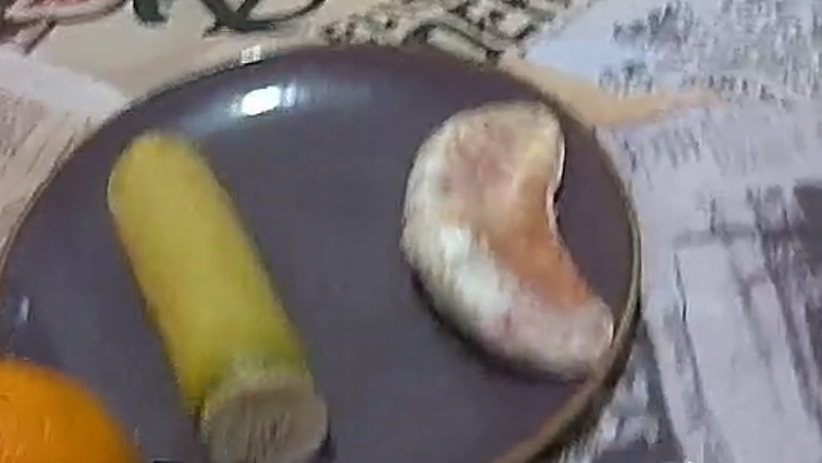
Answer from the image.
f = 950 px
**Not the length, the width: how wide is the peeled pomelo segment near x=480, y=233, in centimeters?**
4.4 centimeters

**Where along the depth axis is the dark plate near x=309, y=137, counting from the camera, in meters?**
0.324 meters

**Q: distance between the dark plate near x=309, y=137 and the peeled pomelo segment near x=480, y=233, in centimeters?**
8.8 centimeters

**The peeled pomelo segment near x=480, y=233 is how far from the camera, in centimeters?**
26.5 centimeters

